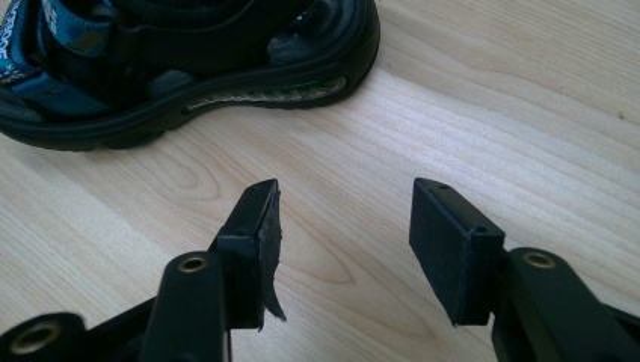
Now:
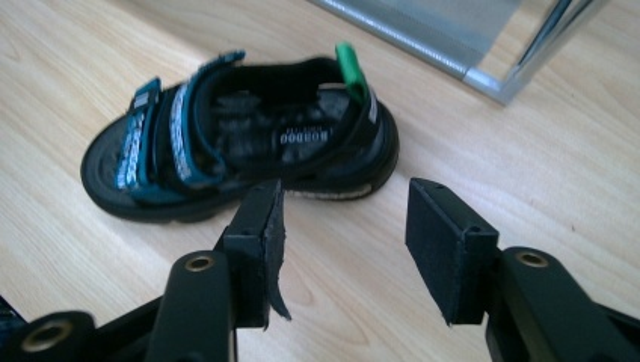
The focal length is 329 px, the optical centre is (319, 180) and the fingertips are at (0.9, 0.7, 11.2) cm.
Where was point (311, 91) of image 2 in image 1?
out of view
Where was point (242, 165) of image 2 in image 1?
[149, 26]
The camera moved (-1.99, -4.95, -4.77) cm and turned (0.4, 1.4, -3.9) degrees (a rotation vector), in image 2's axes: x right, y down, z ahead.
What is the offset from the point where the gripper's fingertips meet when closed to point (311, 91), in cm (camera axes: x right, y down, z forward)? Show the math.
Same point in image 1: out of view, so can't triangulate
Estimated depth ≈ 19.5 cm
Right of the camera = (x - centre x) × depth / focal length = (311 - 319) × 19.5 / 329 = -0.5 cm
Down from the camera = (y - centre y) × depth / focal length = (91 - 180) × 19.5 / 329 = -5.3 cm
Offset = (right, down, depth) - fingertips = (-0.5, -5.3, 19.5) - (0.9, 0.7, 11.2) = (-1.4, -6.0, 8.3) cm
Would the fingertips close on that exact spot? no
